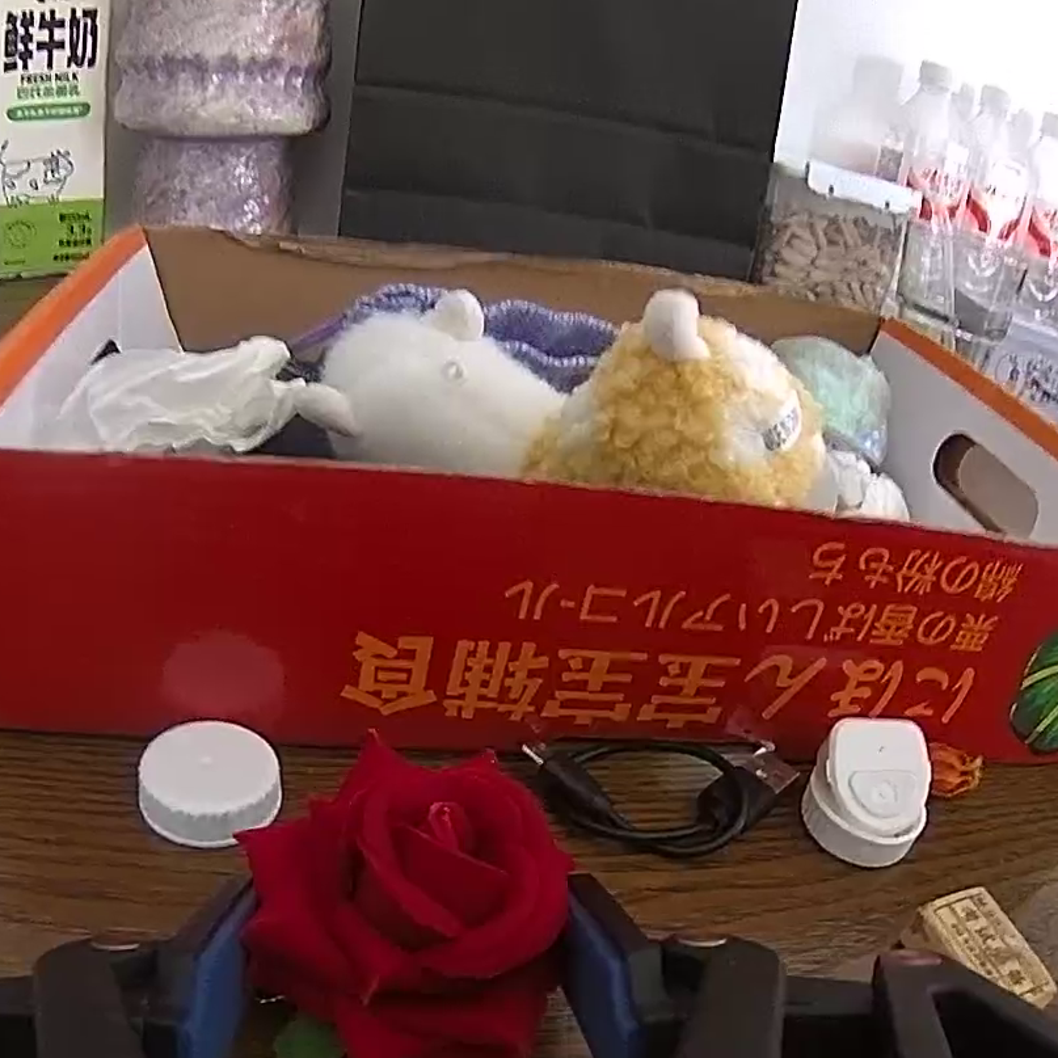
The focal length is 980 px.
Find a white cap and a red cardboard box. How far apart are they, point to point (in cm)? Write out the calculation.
White cap: at (206, 776), depth ≈ 19.7 cm
Red cardboard box: at (118, 593), depth ≈ 19.0 cm
Offset in the image plane ≈ 4.1 cm
Depth offset = 19.7 − 19.0 = 0.7 cm
Total distance = √(offset in the image plane² + depth offset²) = √(4.1² + 0.7²) = 4.2 cm
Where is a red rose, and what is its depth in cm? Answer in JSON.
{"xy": [409, 918], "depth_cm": 13.7}
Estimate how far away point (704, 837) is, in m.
0.208
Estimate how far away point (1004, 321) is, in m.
0.533
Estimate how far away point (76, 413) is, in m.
0.234
